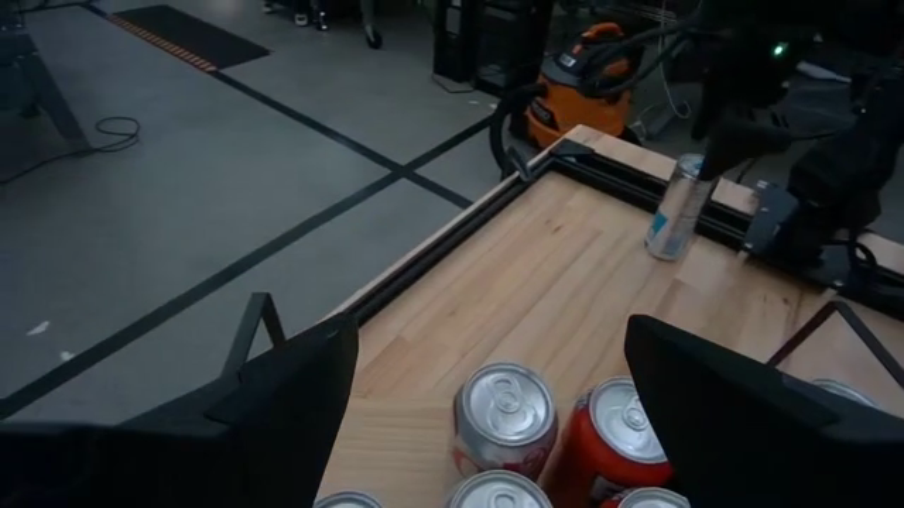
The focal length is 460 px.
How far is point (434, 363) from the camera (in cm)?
47.9
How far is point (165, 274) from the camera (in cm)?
165.0
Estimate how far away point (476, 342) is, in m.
0.501
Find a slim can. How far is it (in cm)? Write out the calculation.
Pixel: (675, 209)
Edge pixels: (663, 199), (698, 214)
Size in the image = √((698 - 663)² + (214 - 199)²) = 38 px
Actual size ≈ 4.5 cm
Distance = focal length × actual size / size in the image = 460 × 4.5 / 38 = 54.5 cm
